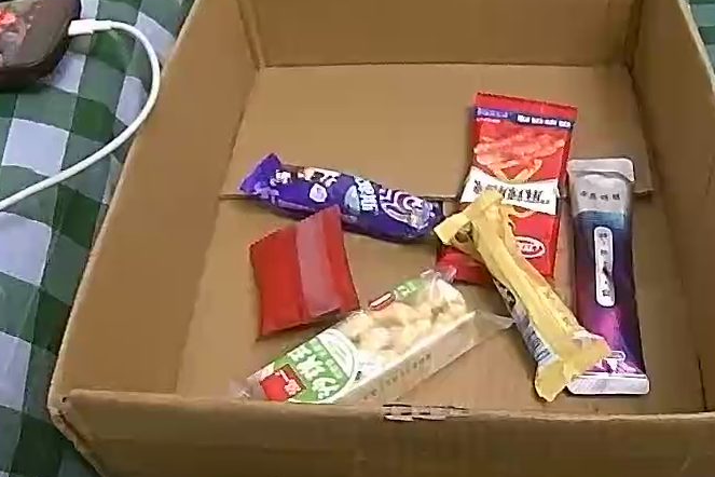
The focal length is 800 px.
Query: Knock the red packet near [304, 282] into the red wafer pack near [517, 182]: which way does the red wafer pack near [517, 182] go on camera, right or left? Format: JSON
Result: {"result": "right"}
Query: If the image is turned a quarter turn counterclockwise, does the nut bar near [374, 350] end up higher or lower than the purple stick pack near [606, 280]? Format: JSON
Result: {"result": "lower"}
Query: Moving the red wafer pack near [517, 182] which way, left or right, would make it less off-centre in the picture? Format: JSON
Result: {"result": "left"}
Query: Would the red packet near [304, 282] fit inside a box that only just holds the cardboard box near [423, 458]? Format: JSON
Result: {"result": "yes"}
